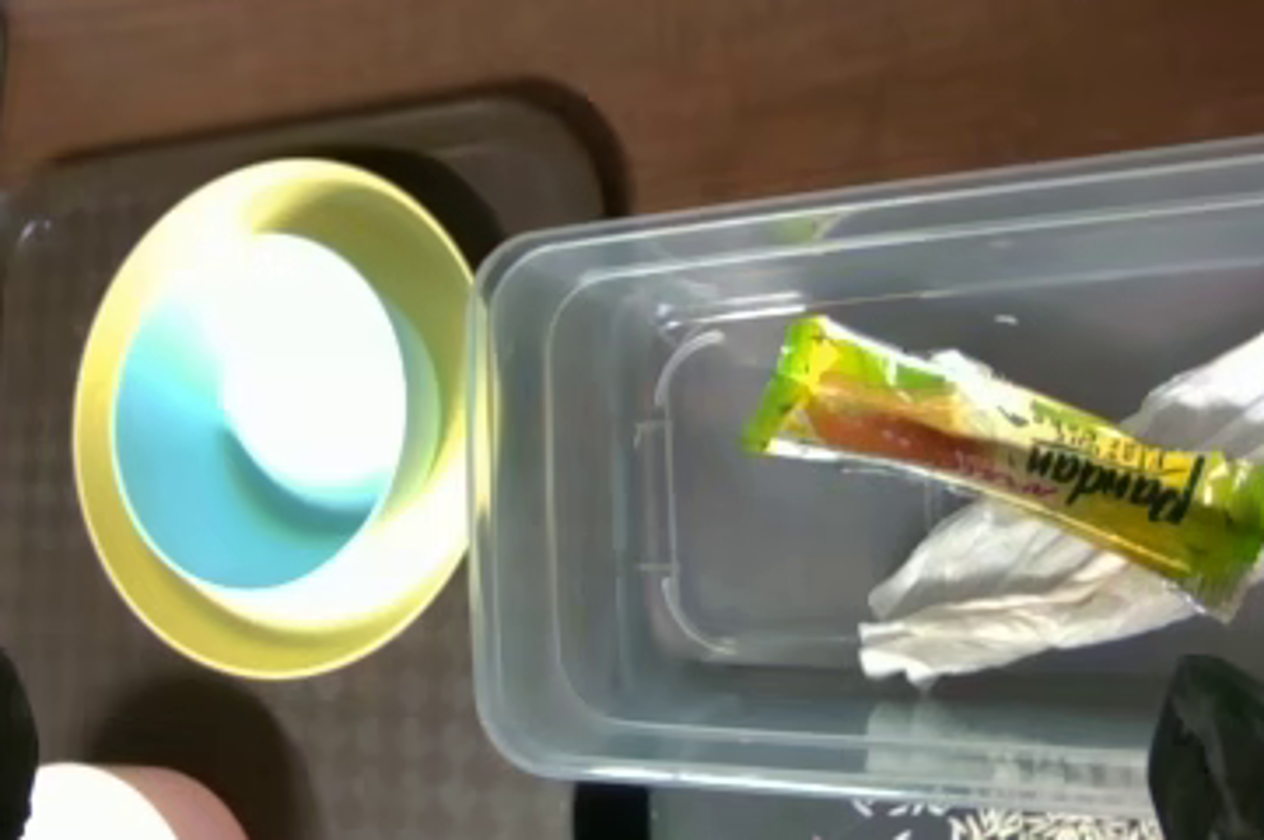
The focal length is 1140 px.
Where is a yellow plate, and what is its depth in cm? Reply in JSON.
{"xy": [320, 201], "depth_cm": 41.6}
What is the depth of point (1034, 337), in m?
0.327
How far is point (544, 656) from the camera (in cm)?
28.7
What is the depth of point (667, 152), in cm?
38.6
